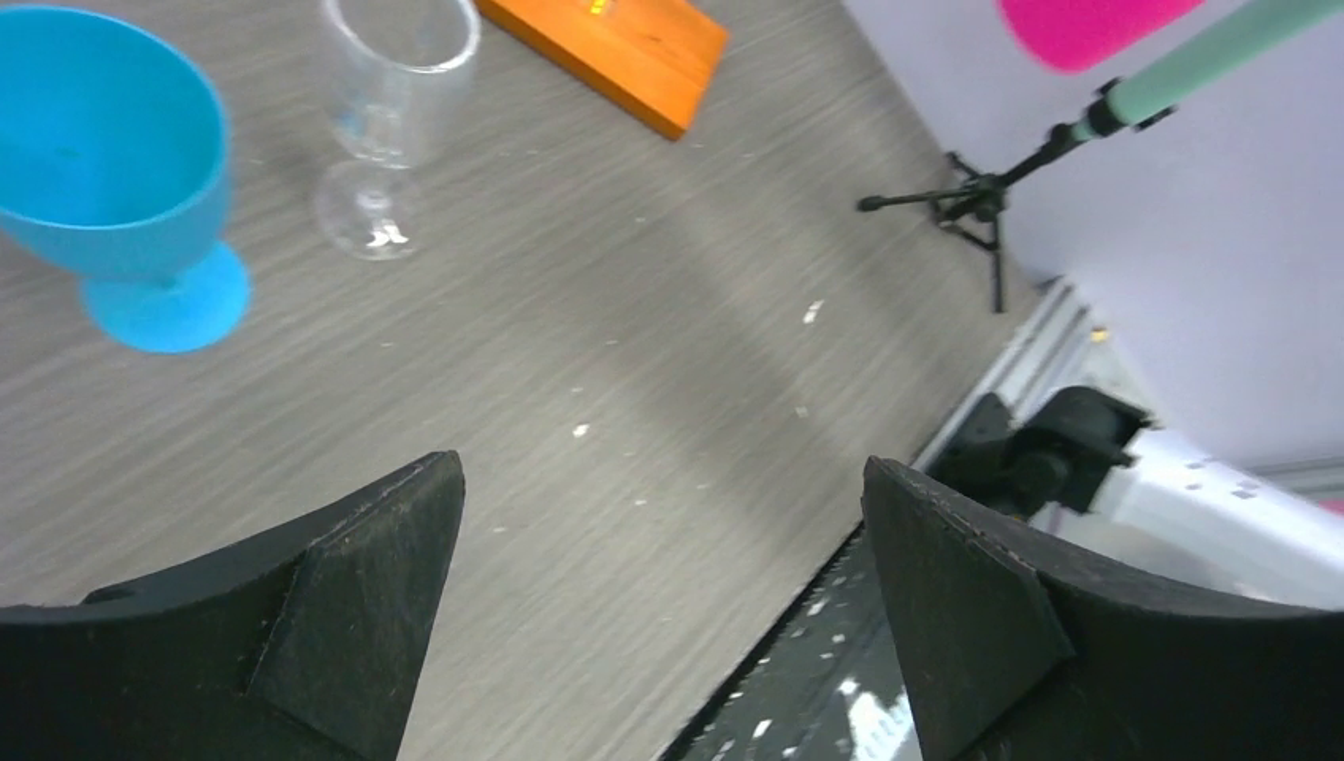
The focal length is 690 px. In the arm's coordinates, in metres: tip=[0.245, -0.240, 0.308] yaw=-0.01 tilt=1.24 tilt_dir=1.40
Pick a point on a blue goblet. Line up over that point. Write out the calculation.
Blue goblet: at (114, 126)
Going straight down, the gripper lands at: (453, 561)
Error right in the picture ≈ -0.170 m
Error up in the picture ≈ 0.161 m
Picture right, in the arm's axes = (cos(yaw), sin(yaw)) = (cos(-0.01), sin(-0.01)) = (1.000, -0.010)
Picture up, in the arm's axes = (-sin(yaw), cos(yaw)) = (0.010, 1.000)
Move = error right * picture right + error up * picture up = -0.170 * (1.000, -0.010) + 0.161 * (0.010, 1.000) = (-0.168, 0.163) m
Goal = tip + move = (0.245, -0.240) + (-0.168, 0.163) = (0.077, -0.077) m
Distance to move = sqrt((-0.168)^2 + 0.163^2) = 0.234 m
Lined up before moving (within 0.02 m)? 0.234 >= 0.02, so no
